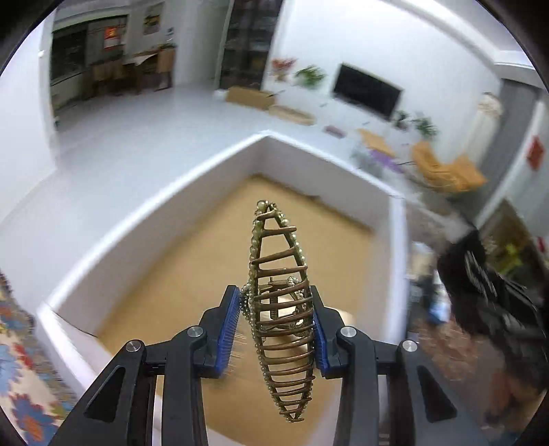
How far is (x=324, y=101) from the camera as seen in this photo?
2311 millimetres

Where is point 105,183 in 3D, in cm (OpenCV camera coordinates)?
(-109.5, -36.3, 106.8)

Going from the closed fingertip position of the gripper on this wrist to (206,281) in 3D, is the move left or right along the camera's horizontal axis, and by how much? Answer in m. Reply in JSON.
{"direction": "left", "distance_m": 0.089}

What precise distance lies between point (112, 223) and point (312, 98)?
8.873ft

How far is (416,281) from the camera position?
0.35m

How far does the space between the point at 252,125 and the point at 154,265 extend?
2090 millimetres

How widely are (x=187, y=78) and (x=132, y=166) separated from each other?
3159 millimetres

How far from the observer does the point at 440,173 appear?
1420mm

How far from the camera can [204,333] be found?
0.07 m

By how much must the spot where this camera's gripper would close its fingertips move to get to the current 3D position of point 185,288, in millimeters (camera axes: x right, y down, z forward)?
(-117, 35, 142)

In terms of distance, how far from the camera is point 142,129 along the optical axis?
162.1cm

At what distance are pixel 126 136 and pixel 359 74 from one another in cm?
282.1

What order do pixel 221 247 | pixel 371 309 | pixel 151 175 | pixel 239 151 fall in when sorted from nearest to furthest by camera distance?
pixel 371 309
pixel 221 247
pixel 239 151
pixel 151 175

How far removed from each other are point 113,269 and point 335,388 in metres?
0.32

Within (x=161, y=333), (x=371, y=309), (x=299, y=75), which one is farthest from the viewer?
(x=299, y=75)

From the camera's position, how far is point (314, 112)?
2.46 metres

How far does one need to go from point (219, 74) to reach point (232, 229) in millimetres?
3456

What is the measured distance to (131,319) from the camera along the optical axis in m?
0.22

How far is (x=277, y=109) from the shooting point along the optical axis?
2378mm

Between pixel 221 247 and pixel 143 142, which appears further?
pixel 143 142

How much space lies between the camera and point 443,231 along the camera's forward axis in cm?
49.7

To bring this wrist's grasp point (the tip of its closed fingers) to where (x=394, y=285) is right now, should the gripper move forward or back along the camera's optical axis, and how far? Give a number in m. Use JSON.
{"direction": "forward", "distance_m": 0.092}

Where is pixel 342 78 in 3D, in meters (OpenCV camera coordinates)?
(0.970, -2.113, 2.081)

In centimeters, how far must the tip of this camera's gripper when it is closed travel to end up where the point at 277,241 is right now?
21.7

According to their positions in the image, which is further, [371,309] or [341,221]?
[341,221]

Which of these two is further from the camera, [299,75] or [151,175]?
[299,75]

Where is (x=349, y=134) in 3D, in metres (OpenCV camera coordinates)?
(1.080, -1.397, 2.468)
